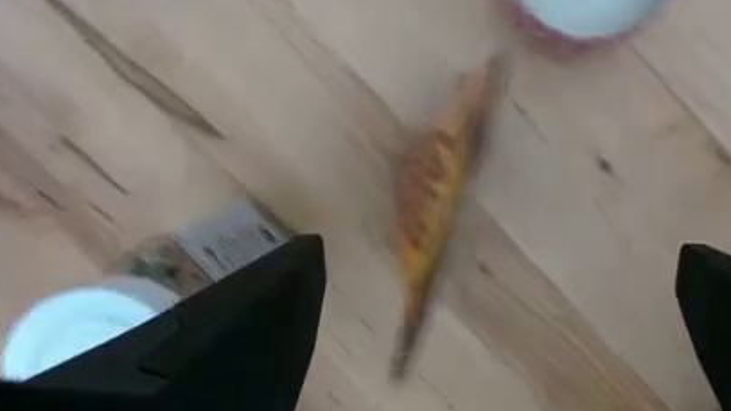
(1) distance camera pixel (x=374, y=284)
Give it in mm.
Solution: About 249mm.
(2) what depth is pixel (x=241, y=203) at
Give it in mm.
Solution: About 244mm.
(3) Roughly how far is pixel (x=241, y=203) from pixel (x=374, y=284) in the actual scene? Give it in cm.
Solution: About 6.4cm.
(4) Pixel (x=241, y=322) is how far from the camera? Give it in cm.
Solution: About 7.7cm.
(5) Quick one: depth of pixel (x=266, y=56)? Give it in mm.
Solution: About 239mm.
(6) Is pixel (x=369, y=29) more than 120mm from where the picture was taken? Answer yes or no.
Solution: Yes.
